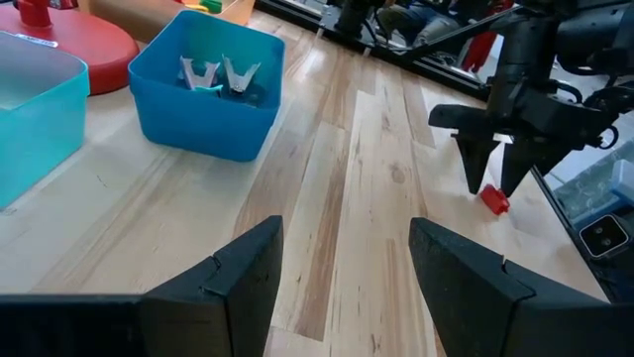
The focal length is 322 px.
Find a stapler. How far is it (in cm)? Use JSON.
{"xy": [495, 201], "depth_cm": 40.6}
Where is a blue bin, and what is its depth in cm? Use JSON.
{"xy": [214, 130], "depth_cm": 28.5}
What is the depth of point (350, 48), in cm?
69.7
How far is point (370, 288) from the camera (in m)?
0.260
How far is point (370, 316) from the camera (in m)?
0.242
